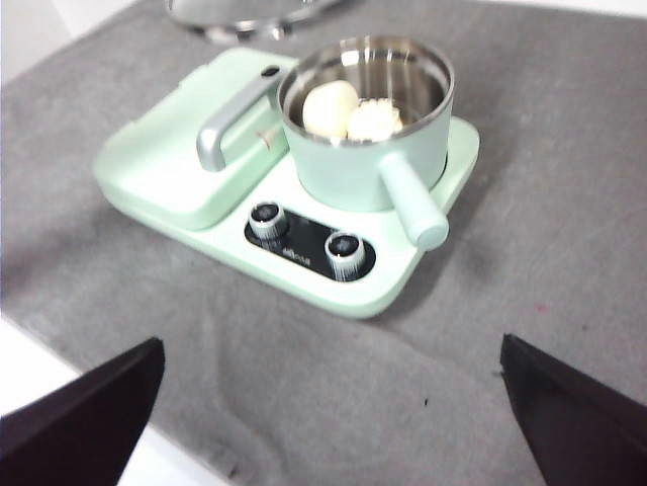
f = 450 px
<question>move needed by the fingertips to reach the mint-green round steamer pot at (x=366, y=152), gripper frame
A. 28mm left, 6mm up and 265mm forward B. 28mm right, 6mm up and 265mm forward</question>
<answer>B</answer>
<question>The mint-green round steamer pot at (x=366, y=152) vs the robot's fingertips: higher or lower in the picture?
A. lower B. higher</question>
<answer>B</answer>
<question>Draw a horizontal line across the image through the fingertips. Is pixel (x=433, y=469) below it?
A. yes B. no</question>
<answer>A</answer>
